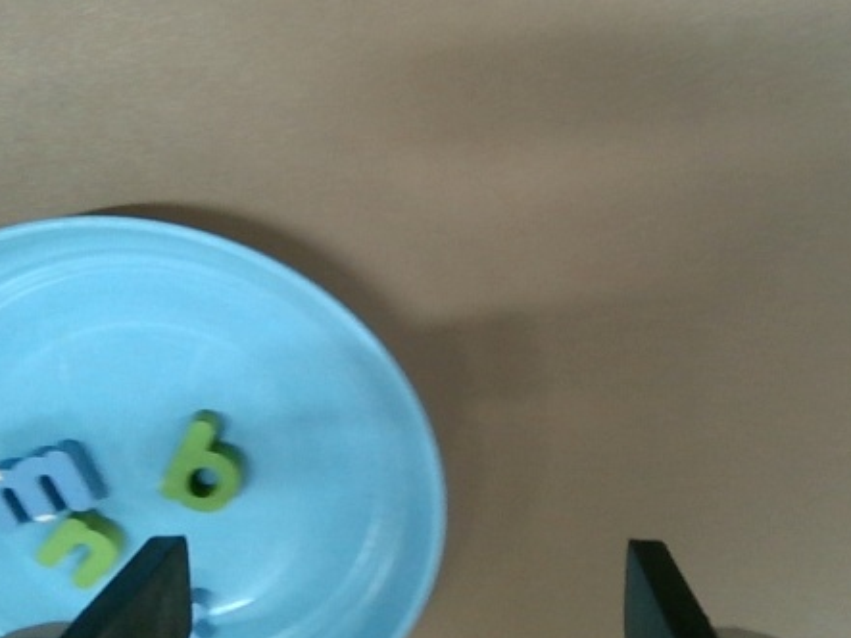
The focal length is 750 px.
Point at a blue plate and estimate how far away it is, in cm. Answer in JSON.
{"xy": [91, 329], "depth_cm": 24.2}
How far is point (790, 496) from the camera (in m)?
0.29
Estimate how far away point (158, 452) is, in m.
0.26
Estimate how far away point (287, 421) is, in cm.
25.7
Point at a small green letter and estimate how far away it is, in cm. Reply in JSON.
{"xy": [202, 479], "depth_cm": 26.0}
